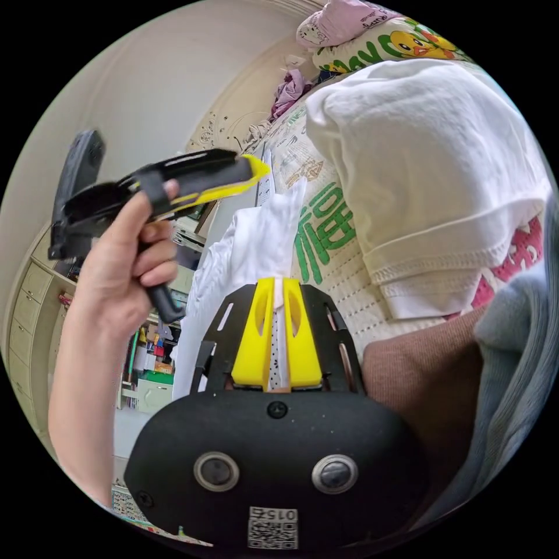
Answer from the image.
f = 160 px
Prompt: Which is the more faraway one, the point at (148, 382) or the point at (353, 301)?
A) the point at (353, 301)
B) the point at (148, 382)
Response: B)

Prompt: What's the depth to the point at (334, 350)?
A) 183 millimeters
B) 68 millimeters
C) 300 millimeters
D) 112 millimeters
Response: B)

Prompt: At what distance from the camera does the point at (250, 272) appear?
A) 547 millimeters
B) 289 millimeters
Response: B)

Prompt: From where the camera stands, is the point at (379, 242) or the point at (333, 271) closer?
A) the point at (379, 242)
B) the point at (333, 271)
Response: A)

Prompt: How far into the scene is the point at (294, 191), counting from the camera?
A) 285 millimeters
B) 438 millimeters
Response: A)

Prompt: Can you measure the point at (334, 350) to the point at (294, 191)?
A) 298 millimeters
B) 567 millimeters
Response: A)

